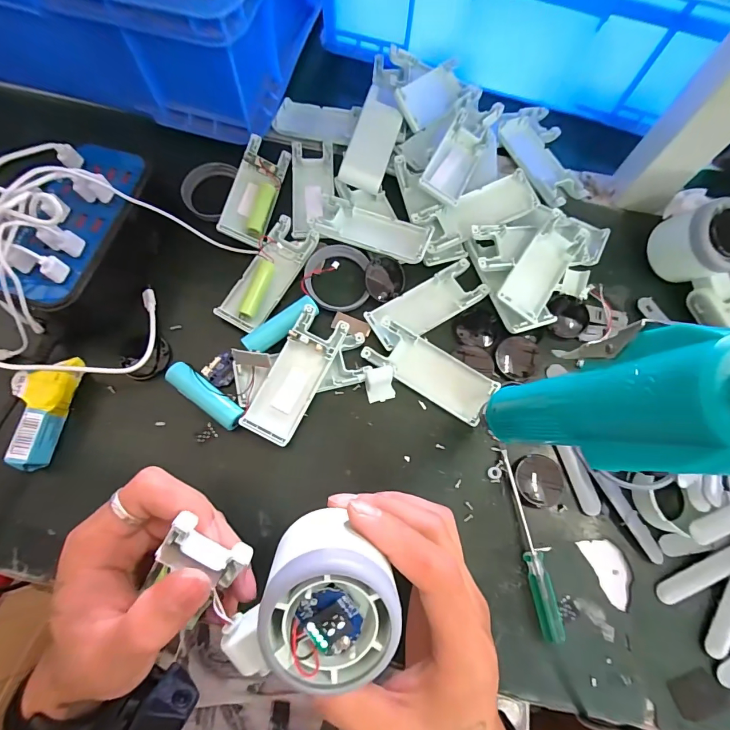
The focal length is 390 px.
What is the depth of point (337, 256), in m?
0.34
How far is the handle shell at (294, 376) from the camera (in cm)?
30.6
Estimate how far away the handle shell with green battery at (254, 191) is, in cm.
35.4
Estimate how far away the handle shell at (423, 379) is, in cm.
31.5
